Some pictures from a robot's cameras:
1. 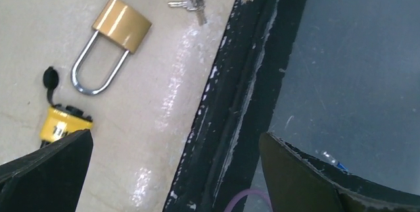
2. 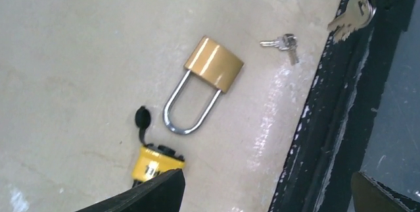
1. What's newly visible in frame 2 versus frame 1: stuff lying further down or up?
Up.
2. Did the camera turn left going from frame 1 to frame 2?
Yes.
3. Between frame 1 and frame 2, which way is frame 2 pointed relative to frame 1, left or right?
Left.
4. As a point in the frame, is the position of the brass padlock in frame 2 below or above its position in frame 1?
Below.
